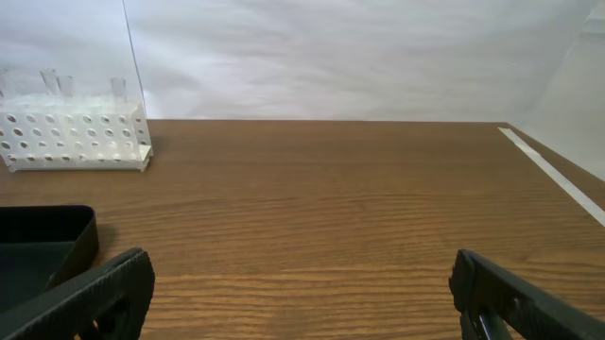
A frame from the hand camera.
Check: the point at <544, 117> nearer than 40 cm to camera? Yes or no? No
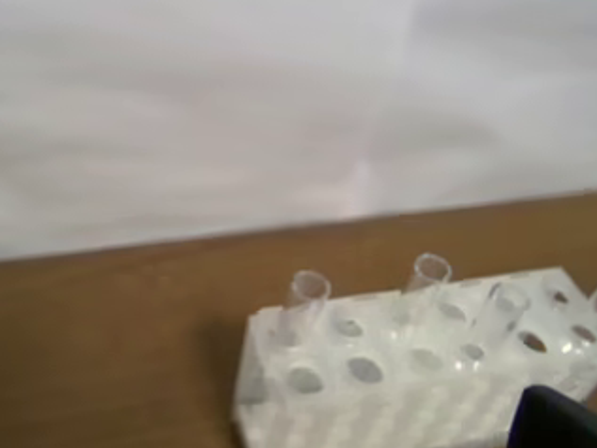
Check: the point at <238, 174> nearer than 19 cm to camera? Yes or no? No
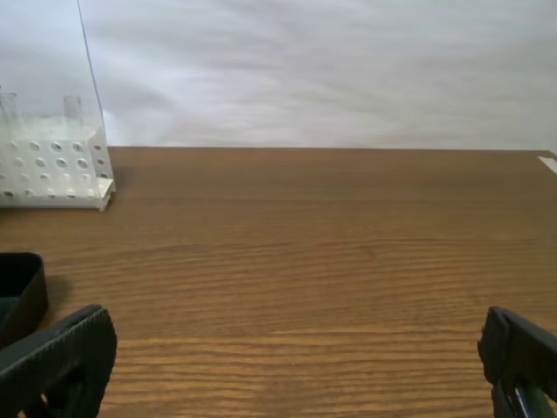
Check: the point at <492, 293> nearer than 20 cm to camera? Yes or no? No
